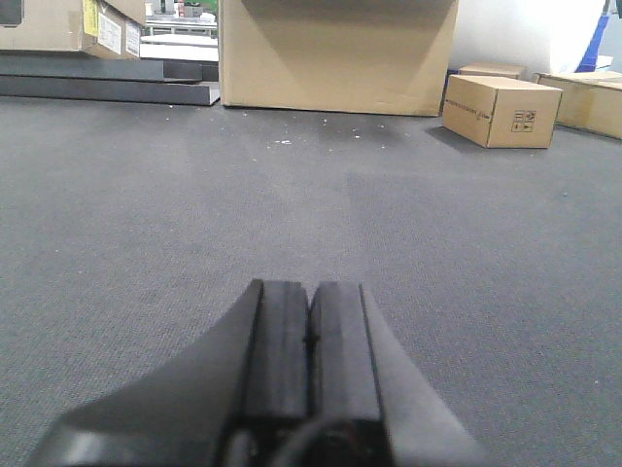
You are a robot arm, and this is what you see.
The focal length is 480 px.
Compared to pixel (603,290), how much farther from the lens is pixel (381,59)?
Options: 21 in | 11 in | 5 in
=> 21 in
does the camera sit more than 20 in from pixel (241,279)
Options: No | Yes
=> No
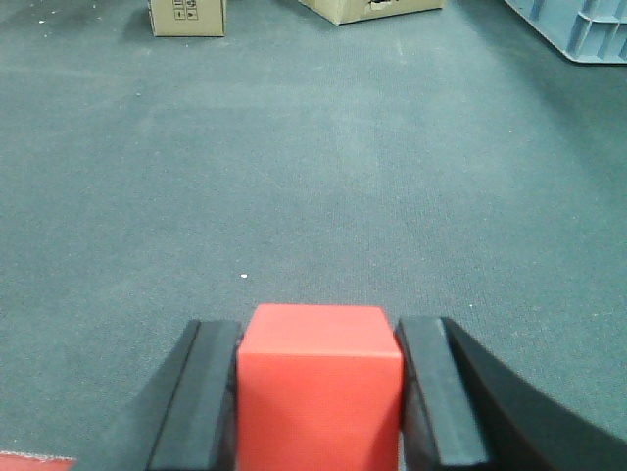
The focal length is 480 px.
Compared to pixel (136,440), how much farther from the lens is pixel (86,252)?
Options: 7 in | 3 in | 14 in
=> 14 in
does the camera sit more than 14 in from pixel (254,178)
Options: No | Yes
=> Yes
